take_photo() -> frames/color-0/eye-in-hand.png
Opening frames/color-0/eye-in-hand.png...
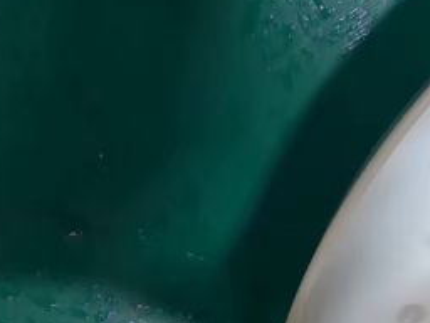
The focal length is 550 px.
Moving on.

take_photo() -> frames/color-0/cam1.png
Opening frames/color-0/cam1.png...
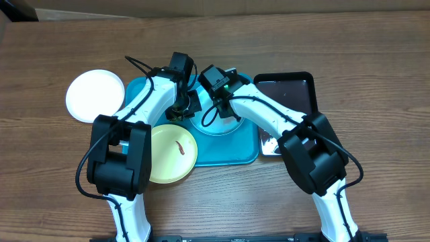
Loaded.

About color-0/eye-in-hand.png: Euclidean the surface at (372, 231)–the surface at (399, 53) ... 0.03 m
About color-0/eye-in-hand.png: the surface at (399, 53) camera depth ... 0.08 m
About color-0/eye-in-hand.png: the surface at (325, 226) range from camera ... 0.09 m
